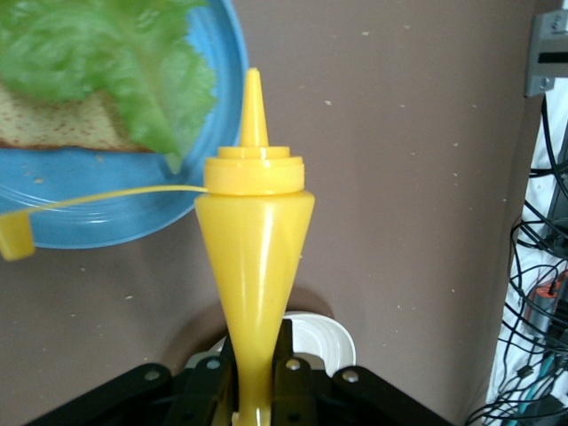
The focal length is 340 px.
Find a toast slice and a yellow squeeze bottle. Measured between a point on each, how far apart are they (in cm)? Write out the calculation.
Toast slice: pixel (90, 123), depth ≈ 19.9 cm
Yellow squeeze bottle: pixel (253, 212), depth ≈ 11.1 cm
Gap in the image plane ≈ 11.6 cm
Depth gap = 19.9 - 11.1 = 8.8 cm
Distance = √(gap in the image plane² + depth gap²) = √(11.6² + 8.8²) = 14.6 cm
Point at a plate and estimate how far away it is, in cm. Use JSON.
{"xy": [36, 177], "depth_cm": 21.2}
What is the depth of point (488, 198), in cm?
42.8
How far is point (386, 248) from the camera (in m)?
0.380
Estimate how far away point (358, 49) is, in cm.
28.0
